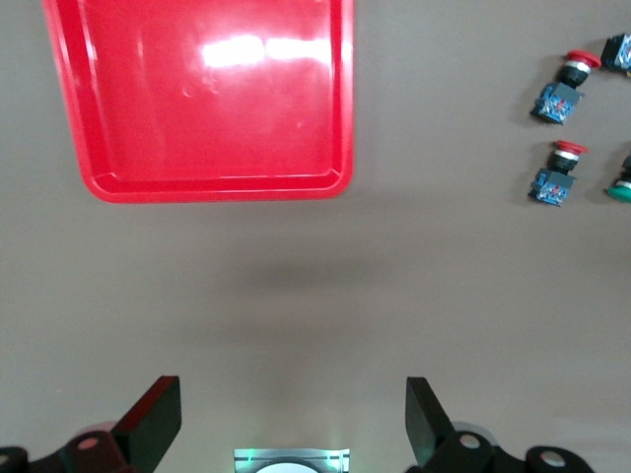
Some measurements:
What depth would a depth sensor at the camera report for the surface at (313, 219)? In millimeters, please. 513 mm
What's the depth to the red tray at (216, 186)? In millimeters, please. 480 mm
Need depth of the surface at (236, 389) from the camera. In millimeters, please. 597 mm
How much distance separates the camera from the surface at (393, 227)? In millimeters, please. 519 mm
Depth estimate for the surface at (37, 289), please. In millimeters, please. 538 mm
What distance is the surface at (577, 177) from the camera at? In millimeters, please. 505 mm
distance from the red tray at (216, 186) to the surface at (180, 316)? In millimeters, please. 207 mm
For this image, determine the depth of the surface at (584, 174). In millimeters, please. 504 mm
